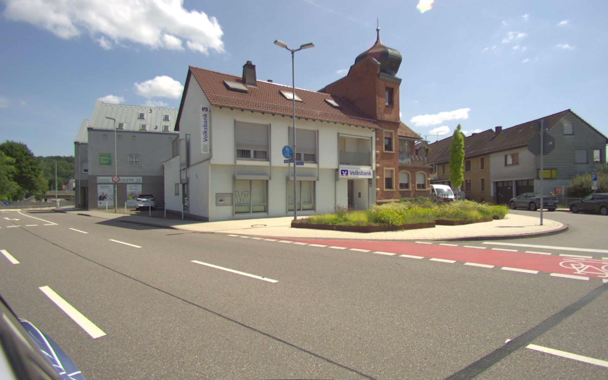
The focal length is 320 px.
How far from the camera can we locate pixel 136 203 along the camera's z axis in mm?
30963

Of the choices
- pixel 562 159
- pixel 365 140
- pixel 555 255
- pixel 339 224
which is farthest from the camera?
pixel 562 159

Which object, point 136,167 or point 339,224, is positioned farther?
point 136,167

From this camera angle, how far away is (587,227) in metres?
13.3

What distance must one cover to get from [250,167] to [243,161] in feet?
2.33

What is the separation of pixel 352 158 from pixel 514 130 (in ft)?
96.9

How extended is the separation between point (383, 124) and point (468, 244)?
16110mm

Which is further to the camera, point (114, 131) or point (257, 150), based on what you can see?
point (114, 131)

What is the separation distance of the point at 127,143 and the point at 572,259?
38.0 m

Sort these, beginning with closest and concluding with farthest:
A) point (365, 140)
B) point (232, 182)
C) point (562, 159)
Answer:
point (232, 182) → point (365, 140) → point (562, 159)

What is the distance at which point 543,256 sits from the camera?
6986mm

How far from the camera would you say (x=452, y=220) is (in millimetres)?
13238

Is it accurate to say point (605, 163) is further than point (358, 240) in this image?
Yes

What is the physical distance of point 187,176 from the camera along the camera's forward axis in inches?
842

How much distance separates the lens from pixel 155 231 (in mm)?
14716

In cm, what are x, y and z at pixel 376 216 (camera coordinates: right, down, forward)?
(300, 105, 1236)

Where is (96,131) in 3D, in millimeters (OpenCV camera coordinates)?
(-21654, -5972, 33745)

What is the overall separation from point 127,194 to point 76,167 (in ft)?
44.1

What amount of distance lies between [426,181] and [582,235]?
59.2 ft

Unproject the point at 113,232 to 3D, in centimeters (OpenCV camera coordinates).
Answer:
(-841, 193, 1431)

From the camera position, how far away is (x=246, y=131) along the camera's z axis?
1781 centimetres

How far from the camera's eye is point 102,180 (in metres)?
33.8

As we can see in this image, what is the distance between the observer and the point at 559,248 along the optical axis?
7.89 m
